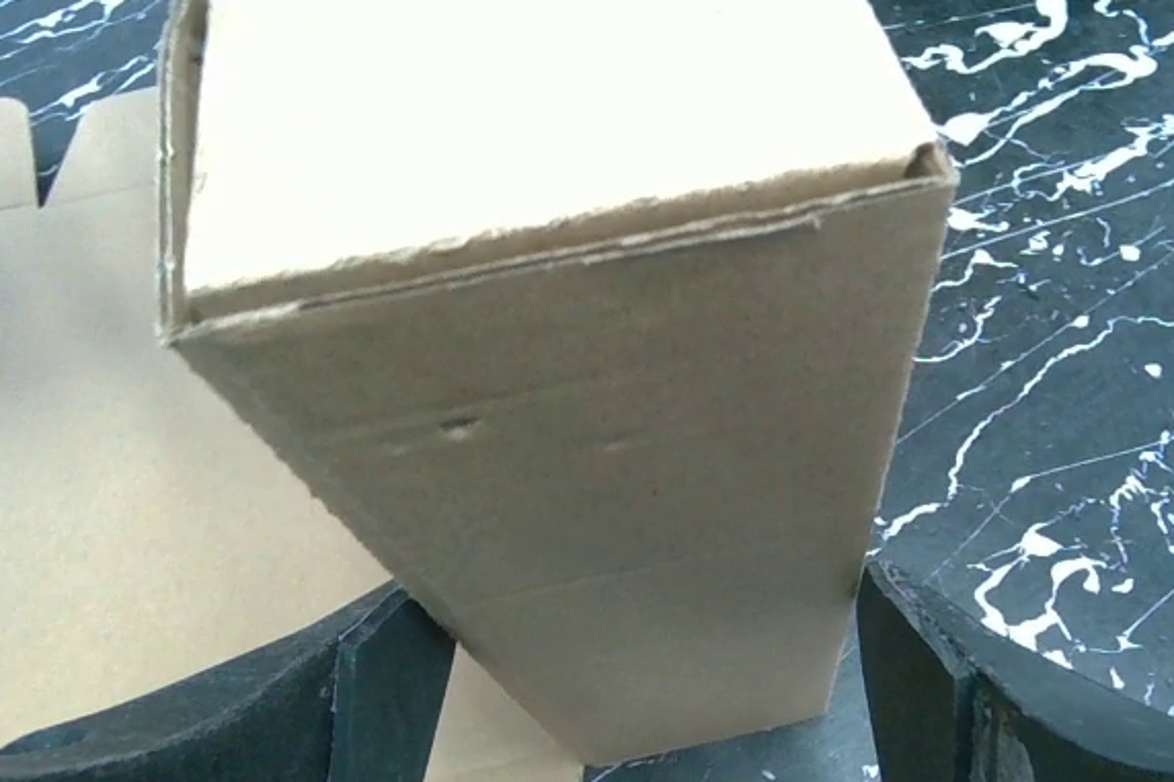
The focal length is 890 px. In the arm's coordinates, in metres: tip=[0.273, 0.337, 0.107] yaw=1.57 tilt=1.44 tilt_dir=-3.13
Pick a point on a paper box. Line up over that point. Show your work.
Paper box: at (555, 200)
Where the gripper would land: (652, 582)
Error right in the image ≈ 0.003 m
Error up in the image ≈ -0.011 m (measured parallel to the ground, though from here the point appears above the landing spot)
Image right, in the arm's axes = (cos(yaw), sin(yaw)) = (cos(1.57), sin(1.57)) = (0.001, 1.000)
Image up, in the arm's axes = (-sin(yaw), cos(yaw)) = (-1.000, 0.001)
Move = error right × image right + error up × image up = 0.003 × (0.001, 1.000) + (-0.011) × (-1.000, 0.001) = (0.011, 0.003) m
Target = tip + move = (0.273, 0.337) + (0.011, 0.003) = (0.284, 0.340) m
Length of the move = √(0.011² + 0.003²) = 0.011 m
Already lined up (within 0.02 m)? 0.011 < 0.02, so yes
